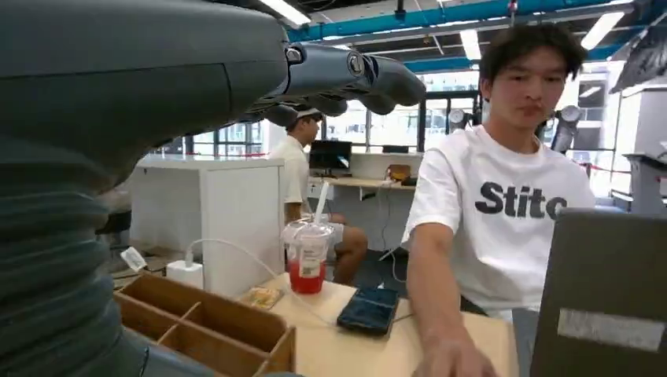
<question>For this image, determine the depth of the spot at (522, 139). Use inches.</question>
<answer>The depth is 28.2 inches.</answer>
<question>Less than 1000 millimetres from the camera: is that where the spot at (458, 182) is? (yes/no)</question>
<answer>yes</answer>
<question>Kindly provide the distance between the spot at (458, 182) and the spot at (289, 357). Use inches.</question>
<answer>Roughly 22.3 inches.</answer>
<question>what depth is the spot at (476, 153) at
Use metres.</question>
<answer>I'd estimate 0.741 metres.</answer>
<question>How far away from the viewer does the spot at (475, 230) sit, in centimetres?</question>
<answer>It's 72.8 centimetres away.</answer>
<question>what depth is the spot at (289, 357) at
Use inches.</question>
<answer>Depth: 11.0 inches.</answer>
